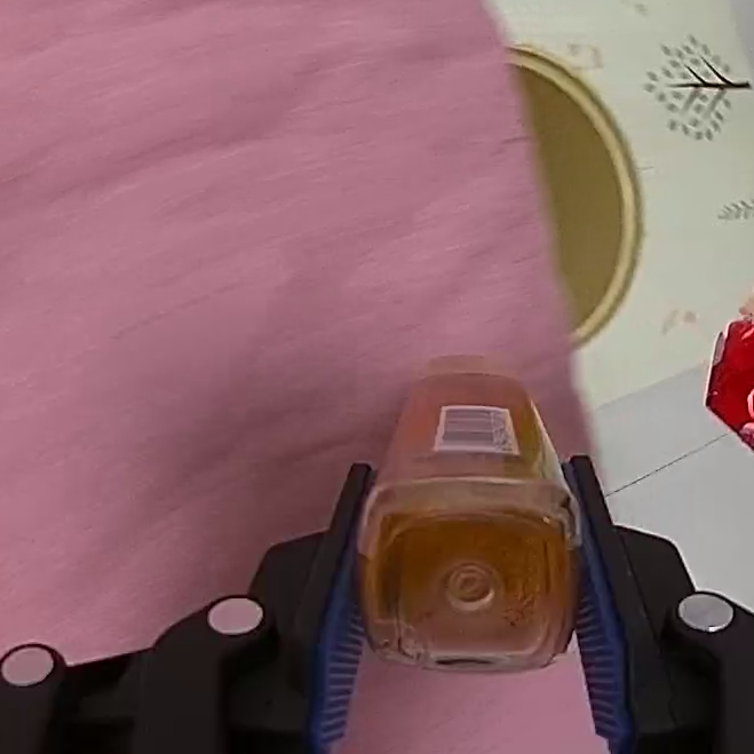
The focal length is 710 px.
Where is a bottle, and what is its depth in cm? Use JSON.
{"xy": [469, 534], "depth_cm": 8.6}
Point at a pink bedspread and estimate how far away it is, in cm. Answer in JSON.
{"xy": [38, 136], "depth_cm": 20.6}
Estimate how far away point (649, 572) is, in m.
0.084
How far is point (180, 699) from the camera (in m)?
0.060
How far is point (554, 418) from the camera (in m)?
0.301
